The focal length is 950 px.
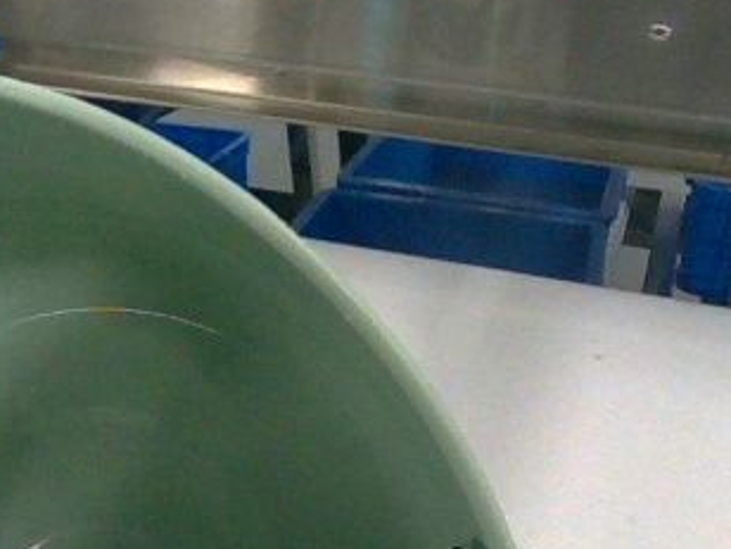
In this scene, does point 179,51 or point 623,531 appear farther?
point 179,51

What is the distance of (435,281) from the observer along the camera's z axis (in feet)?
1.918

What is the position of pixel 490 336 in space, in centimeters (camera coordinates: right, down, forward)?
(7.1, 3.6, 53.9)

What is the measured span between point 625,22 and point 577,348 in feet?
0.568

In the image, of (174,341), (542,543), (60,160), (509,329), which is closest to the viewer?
(60,160)

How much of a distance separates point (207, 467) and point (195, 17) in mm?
474

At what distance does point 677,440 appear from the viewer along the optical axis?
46.7cm

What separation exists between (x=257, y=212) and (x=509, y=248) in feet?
3.589

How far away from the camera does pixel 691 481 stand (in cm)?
44.4

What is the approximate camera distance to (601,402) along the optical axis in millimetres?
492

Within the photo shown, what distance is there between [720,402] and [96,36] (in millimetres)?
412

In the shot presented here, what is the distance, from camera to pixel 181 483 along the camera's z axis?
0.374 ft

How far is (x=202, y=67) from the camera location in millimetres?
573

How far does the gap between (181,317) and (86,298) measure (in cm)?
1.5

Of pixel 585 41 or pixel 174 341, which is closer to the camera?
pixel 174 341

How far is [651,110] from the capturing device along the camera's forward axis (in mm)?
491

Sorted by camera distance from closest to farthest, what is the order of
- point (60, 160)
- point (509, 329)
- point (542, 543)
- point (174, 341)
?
point (60, 160) < point (174, 341) < point (542, 543) < point (509, 329)

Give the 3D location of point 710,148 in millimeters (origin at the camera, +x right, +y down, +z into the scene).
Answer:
(179, -65, 493)

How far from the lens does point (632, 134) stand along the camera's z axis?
19.72 inches

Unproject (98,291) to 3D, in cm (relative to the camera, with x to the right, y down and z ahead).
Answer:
(-2.9, 0.2, 10.6)

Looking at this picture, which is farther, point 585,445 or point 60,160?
point 585,445

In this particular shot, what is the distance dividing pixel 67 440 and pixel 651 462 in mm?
388

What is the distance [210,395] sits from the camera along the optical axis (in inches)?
4.25
